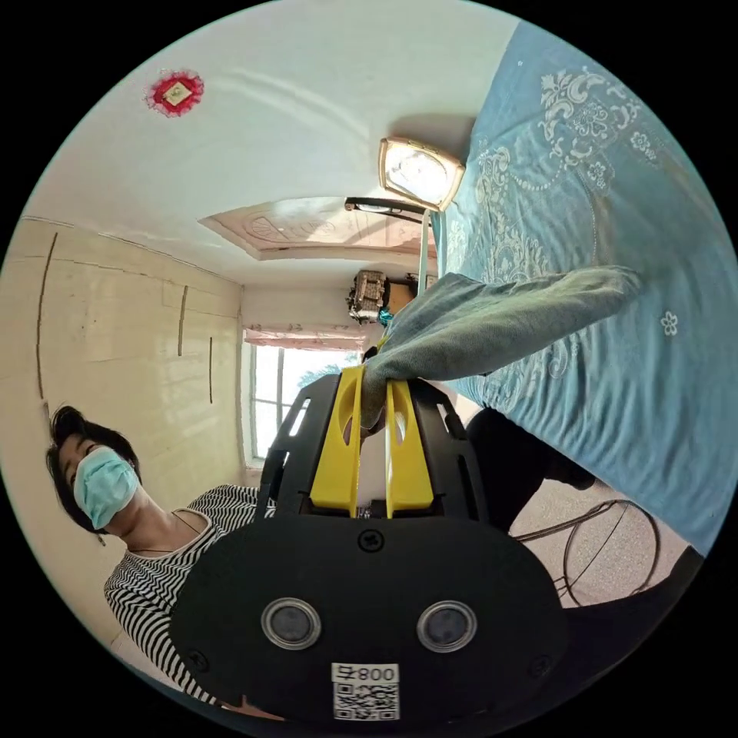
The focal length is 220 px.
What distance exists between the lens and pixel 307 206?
1476mm

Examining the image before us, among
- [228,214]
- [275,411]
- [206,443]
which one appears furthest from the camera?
[275,411]

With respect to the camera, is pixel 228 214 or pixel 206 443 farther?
pixel 206 443

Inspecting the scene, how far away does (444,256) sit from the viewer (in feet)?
3.54

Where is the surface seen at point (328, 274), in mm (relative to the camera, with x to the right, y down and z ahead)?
(-656, -1530, 3066)

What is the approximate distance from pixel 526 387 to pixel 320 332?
367.1 centimetres

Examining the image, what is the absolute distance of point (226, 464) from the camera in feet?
11.96

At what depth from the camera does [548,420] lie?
293mm

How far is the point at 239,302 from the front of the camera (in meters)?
3.73

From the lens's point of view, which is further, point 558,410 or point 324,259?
point 324,259

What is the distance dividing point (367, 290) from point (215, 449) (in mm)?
3964

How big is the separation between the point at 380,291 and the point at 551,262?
2.60 m

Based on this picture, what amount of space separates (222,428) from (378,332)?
3.56 metres

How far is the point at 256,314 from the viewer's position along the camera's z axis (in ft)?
12.50

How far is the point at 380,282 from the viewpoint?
2729mm

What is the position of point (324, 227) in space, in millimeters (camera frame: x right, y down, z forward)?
(-482, -1499, 1867)

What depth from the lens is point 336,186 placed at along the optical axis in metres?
1.08

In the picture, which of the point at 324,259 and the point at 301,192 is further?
the point at 324,259

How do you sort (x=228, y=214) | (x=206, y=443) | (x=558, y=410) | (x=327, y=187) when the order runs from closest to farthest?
(x=558, y=410), (x=327, y=187), (x=228, y=214), (x=206, y=443)

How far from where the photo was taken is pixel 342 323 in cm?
374.6

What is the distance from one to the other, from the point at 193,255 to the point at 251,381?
113.72 inches

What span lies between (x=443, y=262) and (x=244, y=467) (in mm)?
5259

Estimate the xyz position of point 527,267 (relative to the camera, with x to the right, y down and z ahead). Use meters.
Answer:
(0.372, -0.255, 0.394)
